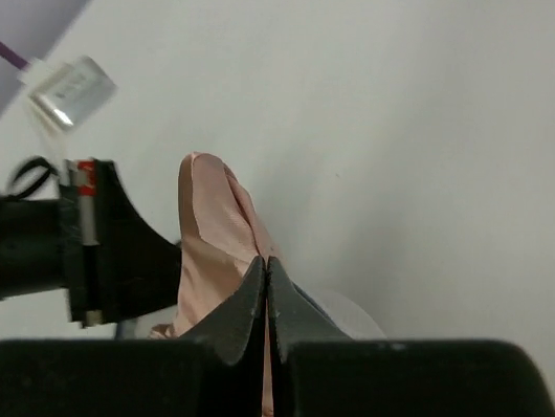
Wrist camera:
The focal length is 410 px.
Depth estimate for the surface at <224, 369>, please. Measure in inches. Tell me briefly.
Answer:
It's roughly 1.7in from the lens.
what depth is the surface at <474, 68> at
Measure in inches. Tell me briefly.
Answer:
18.0in, roughly.
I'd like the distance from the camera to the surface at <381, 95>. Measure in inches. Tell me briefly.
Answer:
18.6in or so.
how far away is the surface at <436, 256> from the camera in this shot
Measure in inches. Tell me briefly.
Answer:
About 14.7in.
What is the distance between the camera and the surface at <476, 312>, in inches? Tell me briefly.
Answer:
The camera is 13.5in from the surface at <476, 312>.
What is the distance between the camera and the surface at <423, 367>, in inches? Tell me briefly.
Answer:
Looks like 1.3in.
